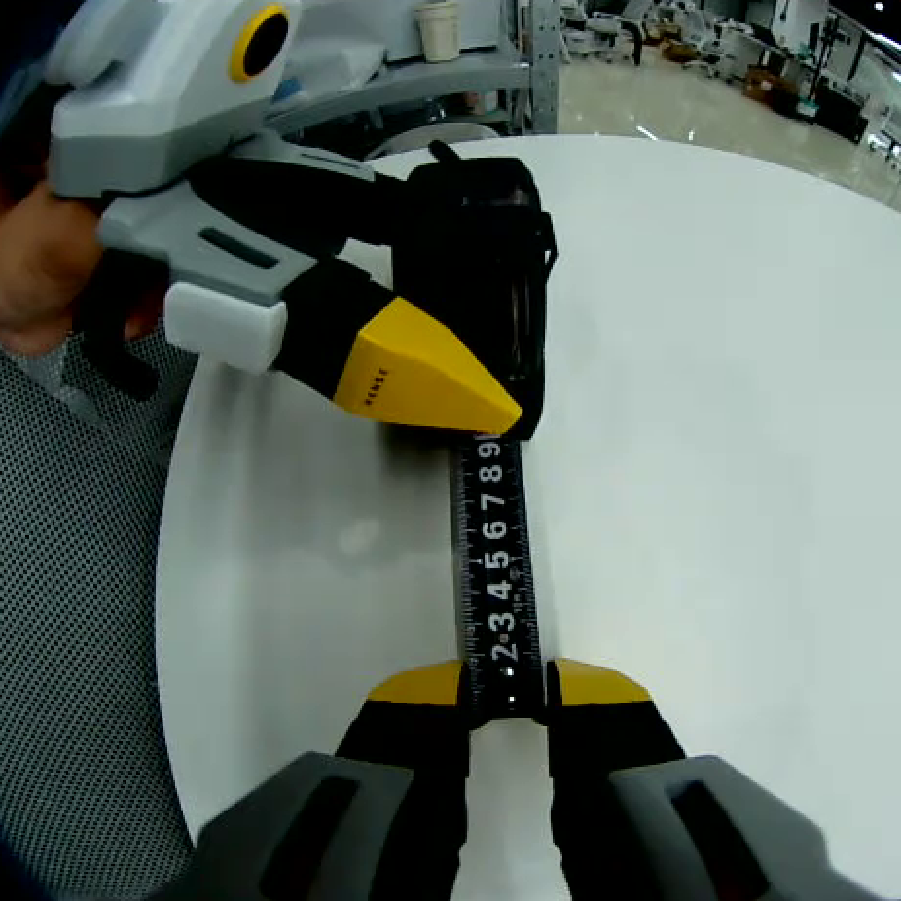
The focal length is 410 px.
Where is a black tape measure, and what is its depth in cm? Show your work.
Position in the image: (497, 617)
Edges: (455, 582), (531, 574)
Size in pixels = √((531 - 455)² + (582 - 574)²) = 76 px
Actual size ≈ 2.3 cm
Depth = focal length × actual size / size in pixels = 410 × 2.3 / 76 = 12.4 cm
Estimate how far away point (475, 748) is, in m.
0.118
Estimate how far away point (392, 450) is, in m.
0.160
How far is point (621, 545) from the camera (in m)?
0.143
